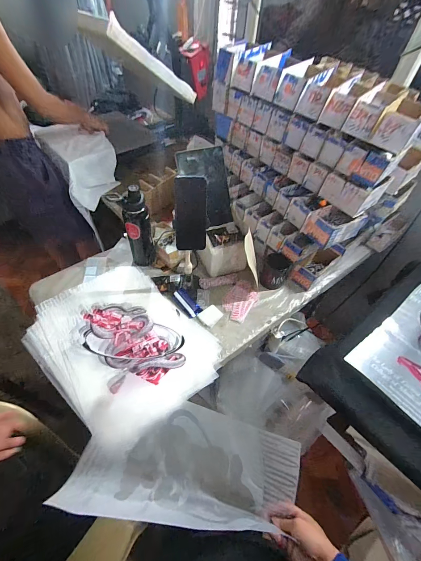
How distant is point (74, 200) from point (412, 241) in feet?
5.450

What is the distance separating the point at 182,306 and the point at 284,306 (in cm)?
35.6

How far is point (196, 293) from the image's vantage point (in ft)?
3.019

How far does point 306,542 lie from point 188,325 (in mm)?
589

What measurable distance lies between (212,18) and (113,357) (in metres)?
1.865

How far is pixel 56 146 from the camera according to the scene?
1.387 m

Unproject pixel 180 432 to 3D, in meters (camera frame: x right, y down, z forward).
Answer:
(-0.074, 0.379, 0.606)

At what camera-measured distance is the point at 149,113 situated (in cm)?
205.9

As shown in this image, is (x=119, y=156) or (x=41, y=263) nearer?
(x=119, y=156)

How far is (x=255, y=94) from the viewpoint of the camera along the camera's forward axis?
95.0cm

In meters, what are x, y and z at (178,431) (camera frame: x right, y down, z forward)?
(-0.080, 0.377, 0.607)

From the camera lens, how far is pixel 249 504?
52.3 cm

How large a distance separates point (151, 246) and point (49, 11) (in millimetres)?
1971

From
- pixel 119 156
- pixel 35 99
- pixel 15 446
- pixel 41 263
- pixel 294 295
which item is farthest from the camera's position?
pixel 41 263

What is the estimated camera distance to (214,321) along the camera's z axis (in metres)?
0.865

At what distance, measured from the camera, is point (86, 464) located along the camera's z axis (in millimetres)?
518

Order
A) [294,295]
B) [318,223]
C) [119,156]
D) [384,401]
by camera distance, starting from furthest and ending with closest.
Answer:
[119,156], [294,295], [318,223], [384,401]

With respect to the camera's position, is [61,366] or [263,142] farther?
[263,142]

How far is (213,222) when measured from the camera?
107.1 cm

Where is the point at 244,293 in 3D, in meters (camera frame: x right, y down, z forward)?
(0.119, 0.062, 0.954)

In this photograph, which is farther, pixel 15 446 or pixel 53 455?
pixel 53 455

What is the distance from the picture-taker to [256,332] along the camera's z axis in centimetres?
85.2

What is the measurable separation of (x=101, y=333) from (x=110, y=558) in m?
0.669
